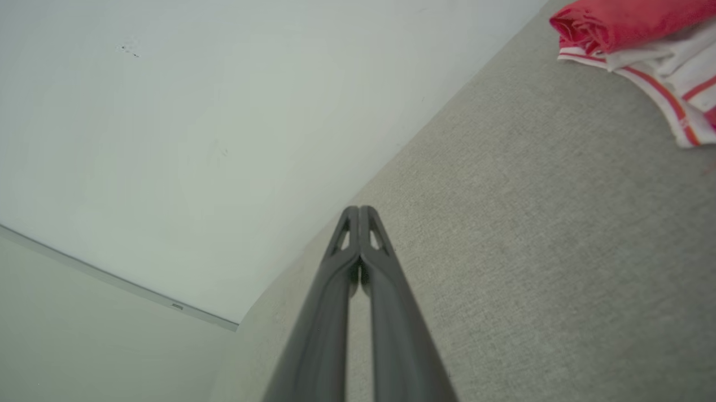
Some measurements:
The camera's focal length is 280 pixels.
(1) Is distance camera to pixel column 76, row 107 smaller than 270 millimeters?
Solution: no
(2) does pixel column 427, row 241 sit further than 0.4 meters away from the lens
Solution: no
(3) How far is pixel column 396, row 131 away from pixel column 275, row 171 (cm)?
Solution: About 30.9 centimeters.
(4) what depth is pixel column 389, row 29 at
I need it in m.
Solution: Its depth is about 0.497 meters.
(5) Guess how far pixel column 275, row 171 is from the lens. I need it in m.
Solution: About 0.683 meters.
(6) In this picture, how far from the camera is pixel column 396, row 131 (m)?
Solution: Roughly 0.609 meters from the viewpoint.
